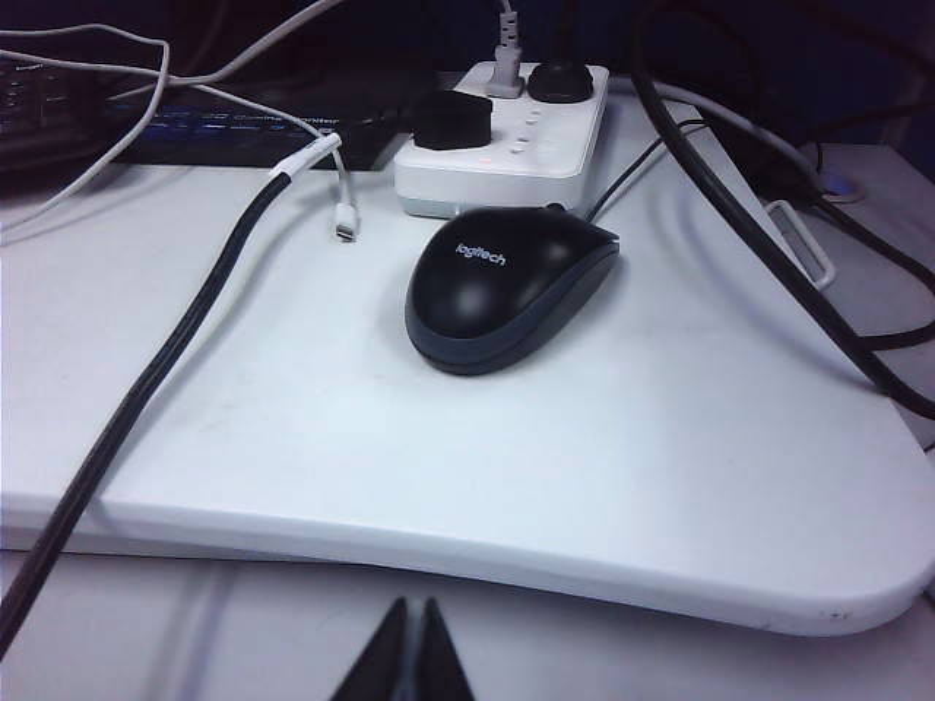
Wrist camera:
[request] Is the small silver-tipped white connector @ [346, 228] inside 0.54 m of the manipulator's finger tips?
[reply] Yes.
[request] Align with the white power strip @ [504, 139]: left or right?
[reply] Right.
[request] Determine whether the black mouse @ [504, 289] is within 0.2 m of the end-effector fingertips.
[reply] Yes.
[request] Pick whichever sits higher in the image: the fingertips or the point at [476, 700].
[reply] The fingertips.
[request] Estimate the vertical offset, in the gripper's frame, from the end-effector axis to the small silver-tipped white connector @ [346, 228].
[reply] Down by 0.032 m.
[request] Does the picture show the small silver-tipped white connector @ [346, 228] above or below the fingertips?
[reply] Above.
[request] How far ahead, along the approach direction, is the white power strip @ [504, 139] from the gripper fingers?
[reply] About 0.273 m.
